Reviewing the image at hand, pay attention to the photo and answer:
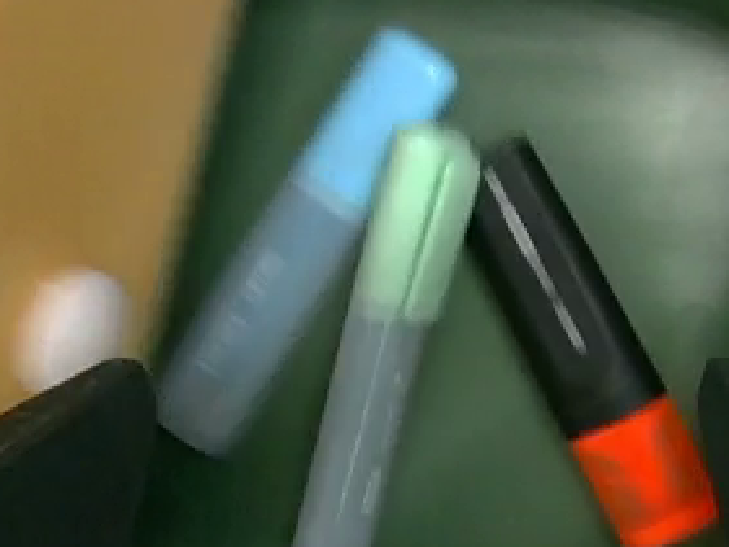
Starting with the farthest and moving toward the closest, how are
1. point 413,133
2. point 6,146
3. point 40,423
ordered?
point 413,133, point 6,146, point 40,423

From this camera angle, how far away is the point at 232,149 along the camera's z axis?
267 millimetres

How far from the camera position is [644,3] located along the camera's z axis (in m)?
0.243

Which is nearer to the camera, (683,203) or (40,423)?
(40,423)

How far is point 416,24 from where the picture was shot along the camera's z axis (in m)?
0.258

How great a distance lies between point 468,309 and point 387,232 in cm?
3.2

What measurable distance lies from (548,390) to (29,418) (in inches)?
5.97

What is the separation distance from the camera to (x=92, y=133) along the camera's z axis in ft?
0.529

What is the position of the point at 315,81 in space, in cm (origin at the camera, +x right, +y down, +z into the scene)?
(-1.2, -4.9, 26.4)

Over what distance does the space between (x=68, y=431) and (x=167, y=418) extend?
0.469ft

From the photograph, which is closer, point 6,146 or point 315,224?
point 6,146

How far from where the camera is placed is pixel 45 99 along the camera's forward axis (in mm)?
148

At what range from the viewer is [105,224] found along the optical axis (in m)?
0.170

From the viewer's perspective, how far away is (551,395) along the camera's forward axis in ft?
0.808

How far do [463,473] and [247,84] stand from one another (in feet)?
0.378

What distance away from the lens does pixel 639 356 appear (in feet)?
0.782

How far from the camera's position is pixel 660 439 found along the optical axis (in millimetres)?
235

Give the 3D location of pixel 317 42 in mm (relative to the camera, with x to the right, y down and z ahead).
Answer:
(-12, -59, 263)

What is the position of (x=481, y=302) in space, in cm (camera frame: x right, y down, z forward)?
(3.0, 0.7, 25.9)

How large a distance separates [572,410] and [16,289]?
13.7 centimetres

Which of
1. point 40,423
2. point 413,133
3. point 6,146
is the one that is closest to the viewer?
point 40,423

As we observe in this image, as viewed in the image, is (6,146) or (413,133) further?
(413,133)

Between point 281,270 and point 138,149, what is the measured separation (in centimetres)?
8.5
